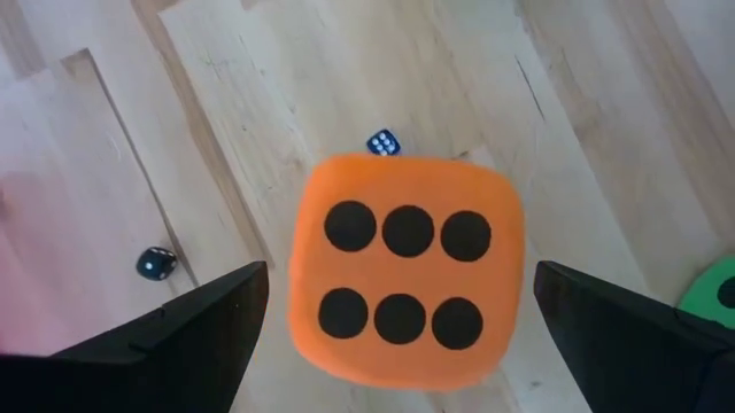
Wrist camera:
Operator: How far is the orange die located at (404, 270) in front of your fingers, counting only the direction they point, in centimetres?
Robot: Something like 1.1 centimetres.
